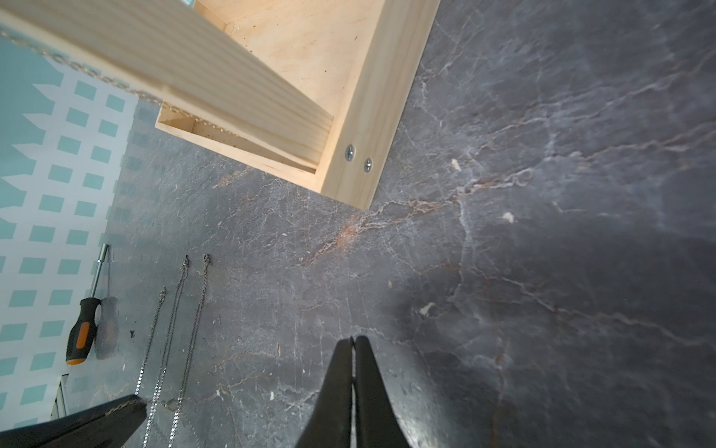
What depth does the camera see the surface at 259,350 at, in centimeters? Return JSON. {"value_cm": 17.0}
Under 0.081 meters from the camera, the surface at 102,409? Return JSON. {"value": false}
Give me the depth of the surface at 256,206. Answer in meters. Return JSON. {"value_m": 0.204}
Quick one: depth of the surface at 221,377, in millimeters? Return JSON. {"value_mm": 190}
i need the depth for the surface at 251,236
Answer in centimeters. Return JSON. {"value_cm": 20.0}
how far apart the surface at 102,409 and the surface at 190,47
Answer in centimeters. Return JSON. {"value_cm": 20.5}
